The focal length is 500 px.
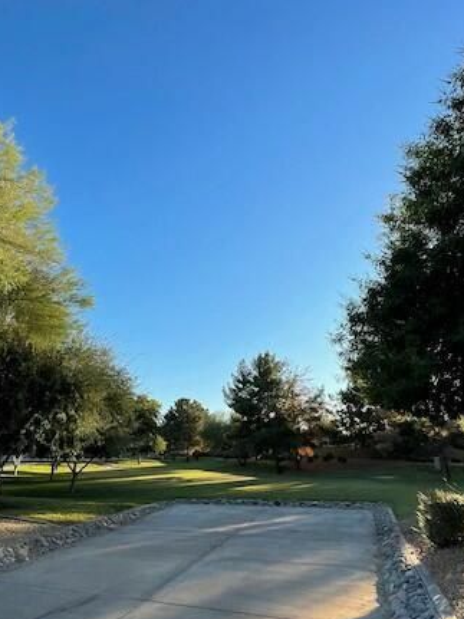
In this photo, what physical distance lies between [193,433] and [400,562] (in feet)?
165

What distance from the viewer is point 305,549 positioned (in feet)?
25.3

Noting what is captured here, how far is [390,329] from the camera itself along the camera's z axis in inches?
292

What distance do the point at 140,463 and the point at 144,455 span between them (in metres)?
13.9

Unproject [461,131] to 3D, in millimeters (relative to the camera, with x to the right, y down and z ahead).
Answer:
(3037, -2341, 7063)

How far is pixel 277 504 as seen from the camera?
13.7 meters

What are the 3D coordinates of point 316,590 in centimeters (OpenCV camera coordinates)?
(94, 316, 548)

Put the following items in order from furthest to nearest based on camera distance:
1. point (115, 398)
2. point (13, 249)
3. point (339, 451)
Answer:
point (339, 451)
point (115, 398)
point (13, 249)

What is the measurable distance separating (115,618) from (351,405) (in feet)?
115

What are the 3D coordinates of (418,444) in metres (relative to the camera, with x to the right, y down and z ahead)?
(13.36, 9.82, 36.40)

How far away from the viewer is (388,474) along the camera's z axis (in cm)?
3102

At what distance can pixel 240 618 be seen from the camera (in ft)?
14.9

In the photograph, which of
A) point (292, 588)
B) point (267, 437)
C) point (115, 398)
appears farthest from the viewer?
point (267, 437)

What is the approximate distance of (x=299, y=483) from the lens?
23303 mm

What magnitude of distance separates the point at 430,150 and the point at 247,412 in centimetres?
2862

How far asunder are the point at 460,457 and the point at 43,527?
38.3 m

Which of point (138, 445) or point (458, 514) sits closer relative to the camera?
point (458, 514)

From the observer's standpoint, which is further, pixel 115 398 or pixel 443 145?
pixel 115 398

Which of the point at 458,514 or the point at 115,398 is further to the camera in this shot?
the point at 115,398

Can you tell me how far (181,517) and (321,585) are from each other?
6.03m

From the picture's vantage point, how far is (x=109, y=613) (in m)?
4.47

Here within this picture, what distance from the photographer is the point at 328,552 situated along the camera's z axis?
7530mm

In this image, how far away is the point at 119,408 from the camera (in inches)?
636
